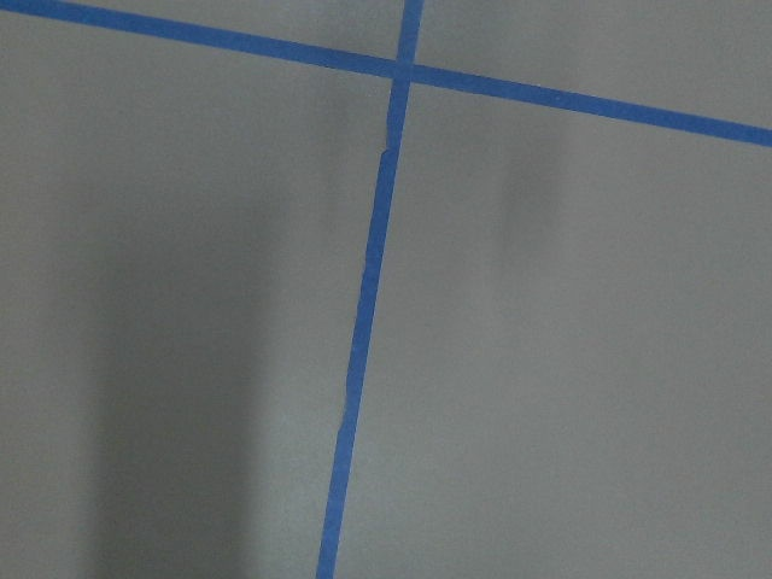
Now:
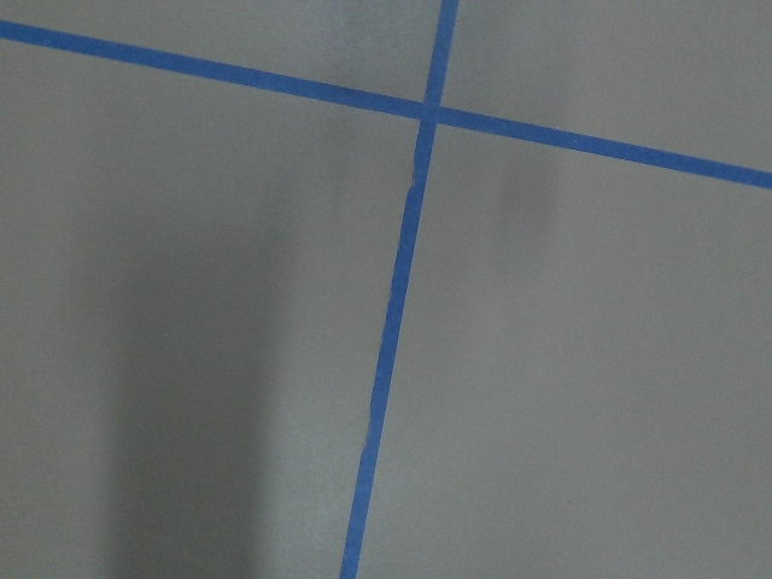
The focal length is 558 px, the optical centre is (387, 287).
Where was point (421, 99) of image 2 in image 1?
[393, 56]
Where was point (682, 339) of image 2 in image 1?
[678, 310]
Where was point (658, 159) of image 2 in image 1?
[650, 118]
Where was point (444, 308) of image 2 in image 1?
[423, 282]
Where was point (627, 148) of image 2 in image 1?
[617, 106]
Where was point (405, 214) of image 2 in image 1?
[379, 181]
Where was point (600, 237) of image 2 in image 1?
[589, 202]
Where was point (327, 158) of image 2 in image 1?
[293, 122]
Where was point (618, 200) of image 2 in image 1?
[608, 163]
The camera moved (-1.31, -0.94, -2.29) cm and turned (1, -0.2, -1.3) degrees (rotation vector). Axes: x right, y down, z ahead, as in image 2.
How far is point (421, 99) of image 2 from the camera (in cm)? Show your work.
In image 1: (393, 56)
Lens distortion: small
Without the rotation = (393, 56) rotated by (-1, 0.2, 1.3) degrees = (400, 68)
Parallax in y = 68 - 99 = -31 px
Pixels from centre = 68 - 287 = -219 px
Depth = (focal length * move down - pixels from centre * move ahead) / parallax = (558 * (-0.94) - (-219) * (-2.29)) / (-31) = (-524.52 - 501.51) / (-31) = -1026.03 / (-31) = 33.1 cm
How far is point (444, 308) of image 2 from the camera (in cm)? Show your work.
In image 1: (423, 282)
Lens distortion: small
Without the rotation = (423, 282) rotated by (-1, 0.2, 1.3) degrees = (425, 293)
Parallax in x = 425 - 444 = -19 px
Pixels from centre = 425 - 387 = 38 px
Depth = (focal length * move right - pixels from centre * move ahead) / parallax = (558 * (-1.31) - 38 * (-2.29)) / (-19) = (-730.98 - (-87.02)) / (-19) = -643.96 / (-19) = 33.9 cm
